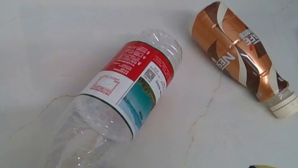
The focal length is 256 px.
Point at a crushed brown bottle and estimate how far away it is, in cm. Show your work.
Pixel: (240, 55)
Opposite edges: (198, 13), (297, 111)
Apparent span = √((297 − 198)² + (111 − 13)²) = 139 px
Real span ≈ 16.4 cm
Depth = focal length × real span ÷ apparent span = 256 × 16.4 ÷ 139 = 30.2 cm
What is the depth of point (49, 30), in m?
0.345
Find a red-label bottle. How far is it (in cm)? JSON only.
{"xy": [112, 117], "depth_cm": 22.0}
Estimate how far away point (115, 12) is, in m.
0.388
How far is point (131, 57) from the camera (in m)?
0.258
